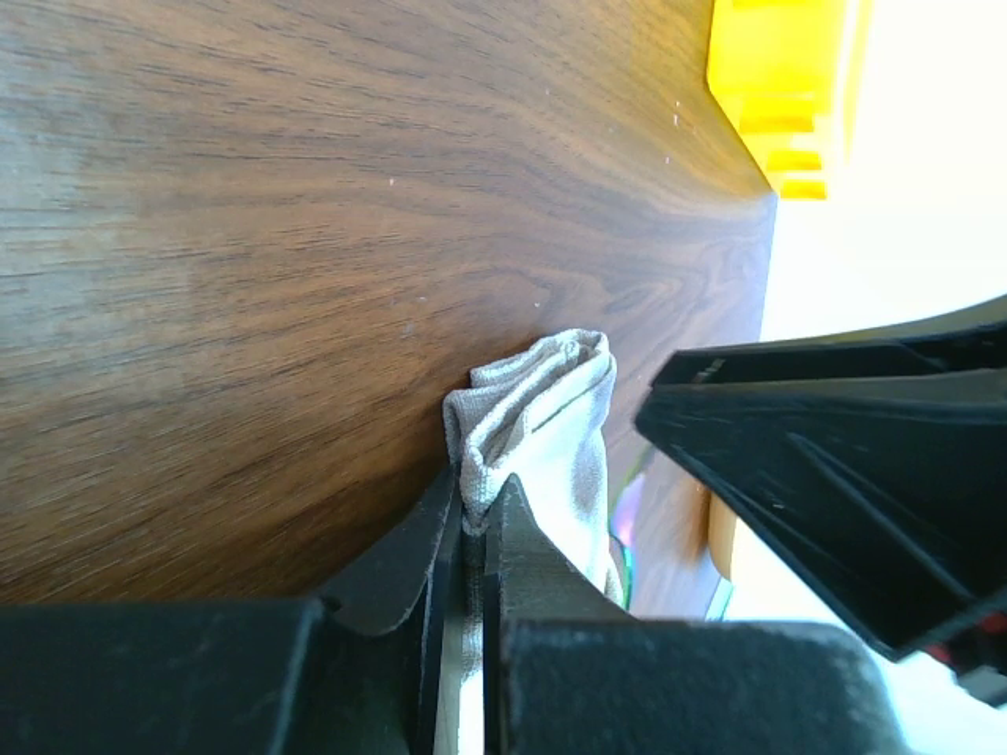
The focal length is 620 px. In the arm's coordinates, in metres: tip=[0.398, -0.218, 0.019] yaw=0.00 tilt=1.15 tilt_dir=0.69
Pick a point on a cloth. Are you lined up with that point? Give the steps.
Cloth: at (532, 409)
Spot straight below the gripper: (448, 476)
Offset right in the image ≈ 0.002 m
Offset up in the image ≈ 0.019 m
Image right, in the arm's axes = (cos(yaw), sin(yaw)) = (cos(0.00), sin(0.00)) = (1.000, 0.000)
Image up, in the arm's axes = (-sin(yaw), cos(yaw)) = (0.000, 1.000)
Move = offset right × image right + offset up × image up = 0.002 × (1.000, 0.000) + 0.019 × (0.000, 1.000) = (0.002, 0.019) m
New position = tip + move = (0.398, -0.218) + (0.002, 0.019) = (0.400, -0.199) m
Distance to move = √(0.002² + 0.019²) = 0.019 m
Lined up (within 0.02 m)? 0.019 < 0.02, so yes
